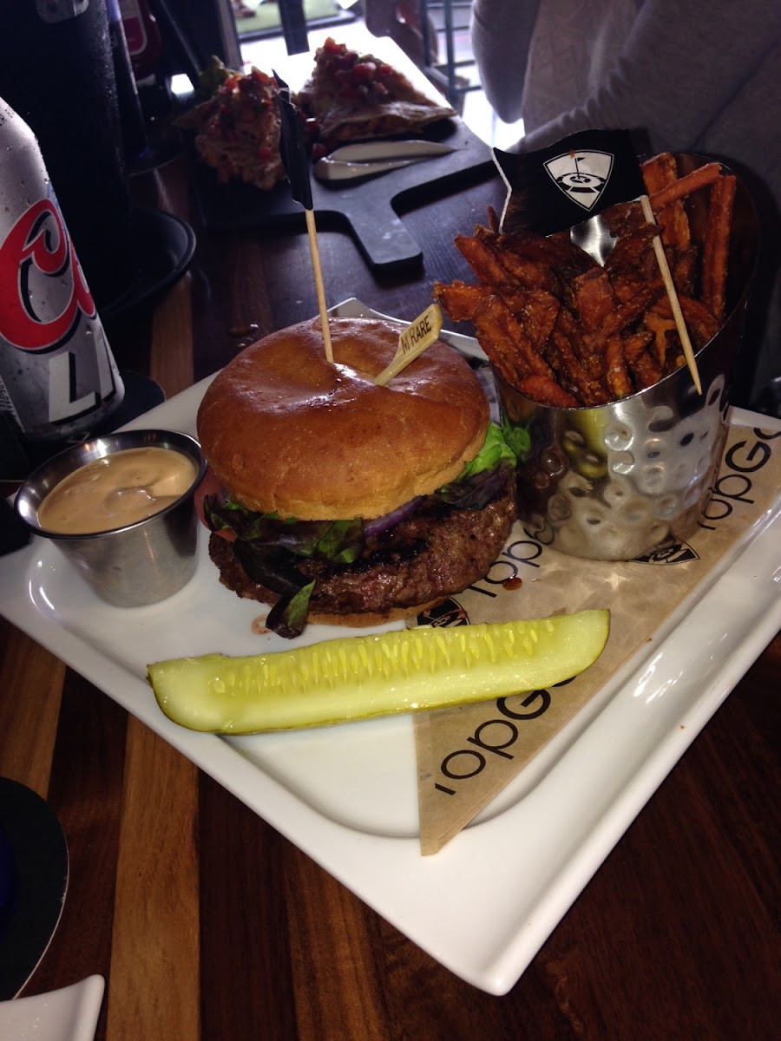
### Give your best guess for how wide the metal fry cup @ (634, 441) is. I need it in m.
about 0.079 m

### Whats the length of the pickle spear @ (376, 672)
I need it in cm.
about 13.5 cm

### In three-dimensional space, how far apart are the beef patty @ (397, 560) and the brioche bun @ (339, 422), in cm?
about 4.9 cm

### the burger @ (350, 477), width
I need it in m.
about 0.110 m

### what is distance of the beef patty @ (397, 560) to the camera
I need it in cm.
about 33.1 cm

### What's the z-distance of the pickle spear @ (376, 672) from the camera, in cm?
about 30.2 cm

